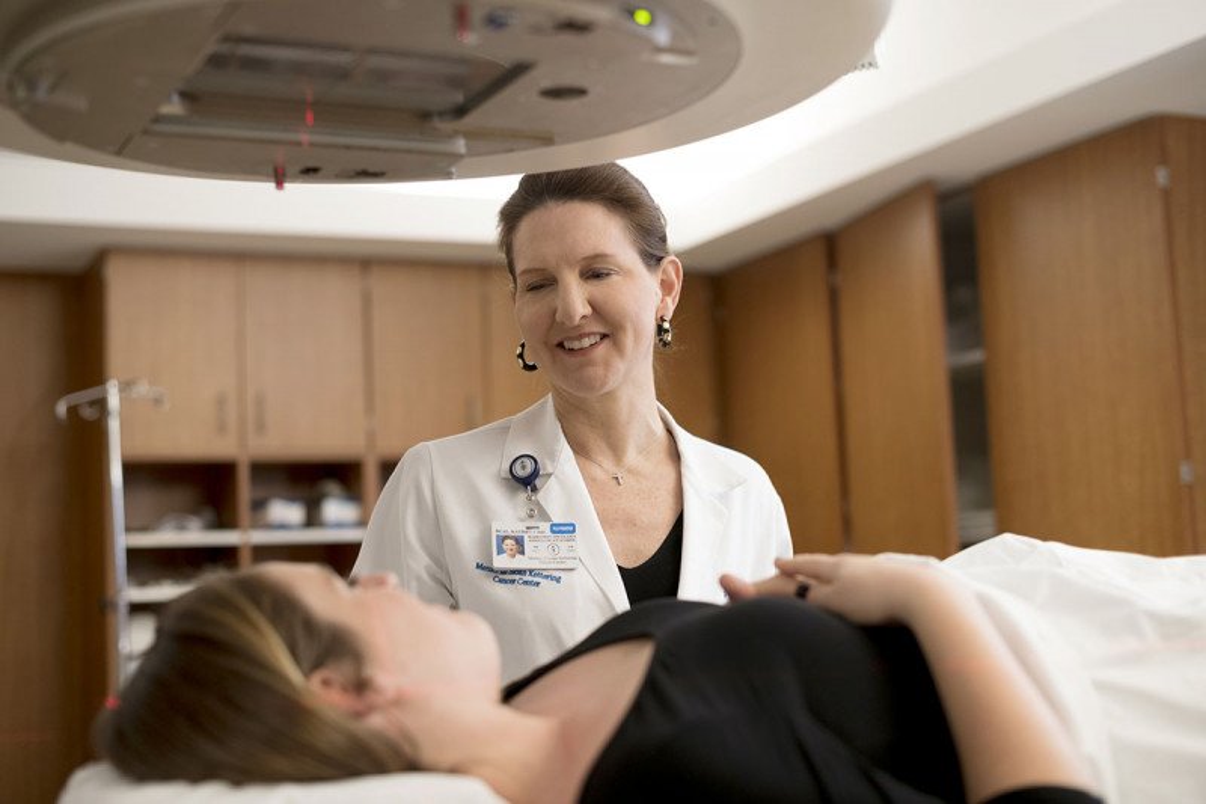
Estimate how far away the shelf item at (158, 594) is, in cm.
512.1
